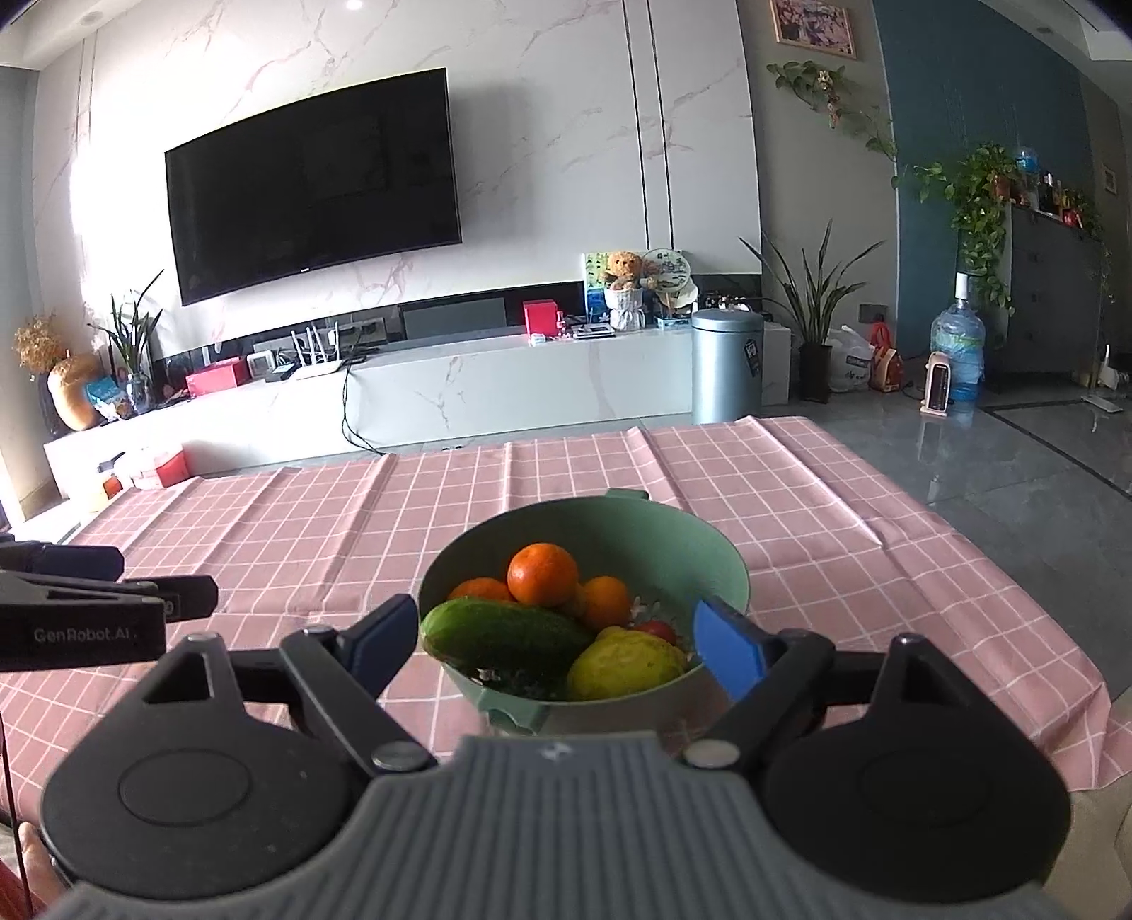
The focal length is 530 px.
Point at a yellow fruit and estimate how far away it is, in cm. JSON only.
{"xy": [627, 662], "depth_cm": 26.0}
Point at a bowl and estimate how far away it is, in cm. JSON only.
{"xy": [670, 557], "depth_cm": 36.2}
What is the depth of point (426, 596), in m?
0.298
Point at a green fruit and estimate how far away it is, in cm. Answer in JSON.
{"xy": [473, 634], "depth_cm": 23.3}
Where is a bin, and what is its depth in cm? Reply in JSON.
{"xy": [725, 337], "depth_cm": 155.6}
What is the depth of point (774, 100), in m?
1.636
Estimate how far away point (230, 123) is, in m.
1.434
